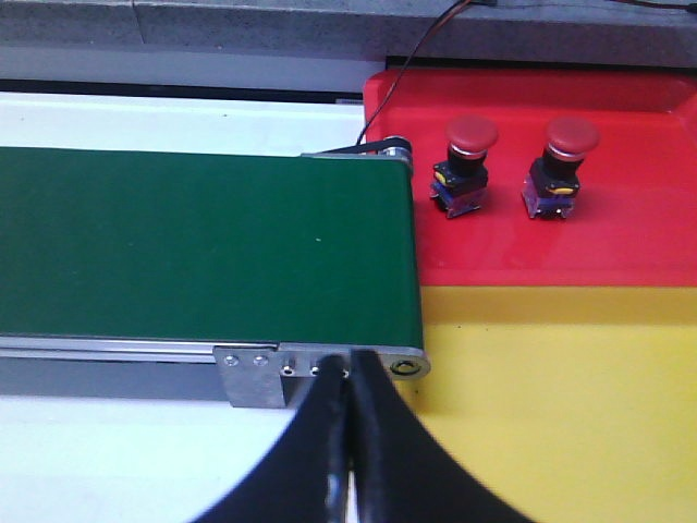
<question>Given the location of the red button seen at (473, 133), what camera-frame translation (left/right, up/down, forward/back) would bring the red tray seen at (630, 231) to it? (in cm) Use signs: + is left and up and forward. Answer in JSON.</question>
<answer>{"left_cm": 13.3, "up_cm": 6.8, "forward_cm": -4.3}</answer>
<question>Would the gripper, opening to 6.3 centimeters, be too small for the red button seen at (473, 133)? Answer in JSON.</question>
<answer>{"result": false}</answer>
